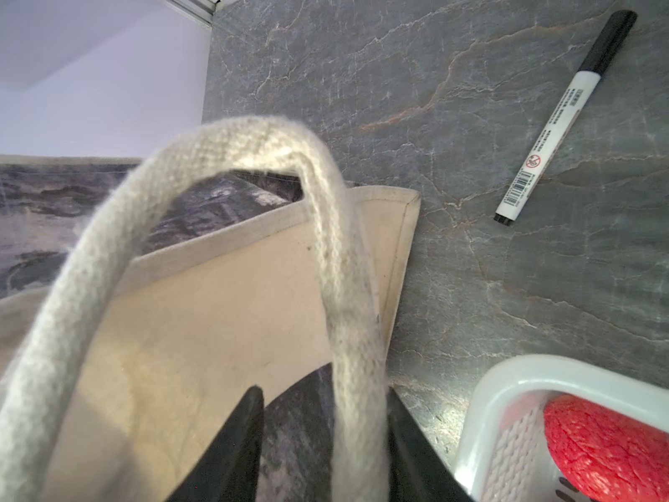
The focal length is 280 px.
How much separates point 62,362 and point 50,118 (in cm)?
59.2

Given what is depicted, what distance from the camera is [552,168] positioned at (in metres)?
0.211

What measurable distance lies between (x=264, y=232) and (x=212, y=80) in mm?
517

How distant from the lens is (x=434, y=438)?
0.270 m

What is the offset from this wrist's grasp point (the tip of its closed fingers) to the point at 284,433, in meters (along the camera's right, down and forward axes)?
(-0.021, 0.044, 0.057)

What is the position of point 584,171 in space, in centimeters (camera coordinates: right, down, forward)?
(17.1, -5.1, 20.1)

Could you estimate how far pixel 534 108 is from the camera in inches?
8.53

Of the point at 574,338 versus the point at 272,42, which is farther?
the point at 272,42

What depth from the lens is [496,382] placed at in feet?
0.470

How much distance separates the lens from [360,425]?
0.075m

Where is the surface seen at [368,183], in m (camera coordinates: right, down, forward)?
(0.036, -0.070, 0.309)

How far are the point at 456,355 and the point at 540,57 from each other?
0.230 m

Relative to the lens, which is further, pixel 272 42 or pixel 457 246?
pixel 272 42

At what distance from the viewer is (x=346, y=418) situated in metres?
0.076

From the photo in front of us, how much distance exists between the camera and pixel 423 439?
0.234 ft

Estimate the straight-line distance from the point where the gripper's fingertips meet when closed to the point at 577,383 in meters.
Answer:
0.112

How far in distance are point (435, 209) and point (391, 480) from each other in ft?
0.739

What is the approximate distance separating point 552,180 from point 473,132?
6.8 centimetres

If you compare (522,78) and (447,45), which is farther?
(447,45)

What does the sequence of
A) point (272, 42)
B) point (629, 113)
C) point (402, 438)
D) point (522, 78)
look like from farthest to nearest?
point (272, 42), point (522, 78), point (629, 113), point (402, 438)

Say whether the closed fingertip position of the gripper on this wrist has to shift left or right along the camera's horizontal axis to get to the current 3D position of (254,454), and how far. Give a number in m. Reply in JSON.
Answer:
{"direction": "left", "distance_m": 0.019}

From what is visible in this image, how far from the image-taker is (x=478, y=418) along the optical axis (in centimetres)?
14.9

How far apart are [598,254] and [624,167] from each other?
5.4cm

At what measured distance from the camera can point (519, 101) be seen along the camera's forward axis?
8.78 inches

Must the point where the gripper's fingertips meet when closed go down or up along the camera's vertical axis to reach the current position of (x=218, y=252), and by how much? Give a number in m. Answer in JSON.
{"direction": "up", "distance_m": 0.047}

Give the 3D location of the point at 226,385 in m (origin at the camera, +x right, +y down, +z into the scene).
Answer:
(-0.054, 0.062, 0.139)

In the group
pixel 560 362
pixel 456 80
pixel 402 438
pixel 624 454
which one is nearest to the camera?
pixel 402 438
